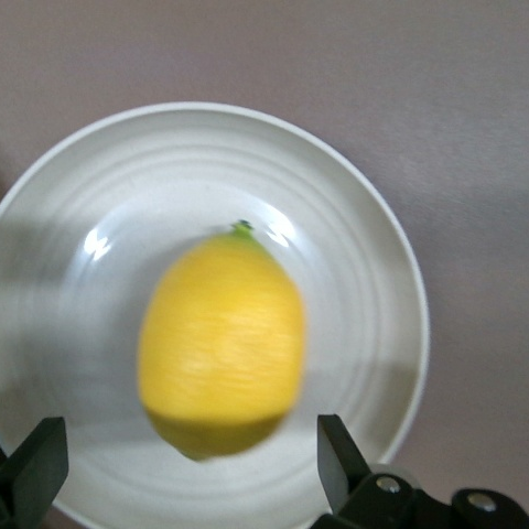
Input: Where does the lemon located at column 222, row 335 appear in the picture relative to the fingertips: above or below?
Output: above
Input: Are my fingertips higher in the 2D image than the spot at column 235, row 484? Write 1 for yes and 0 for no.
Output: 1
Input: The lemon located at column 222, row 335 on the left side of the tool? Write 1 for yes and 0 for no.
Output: 0
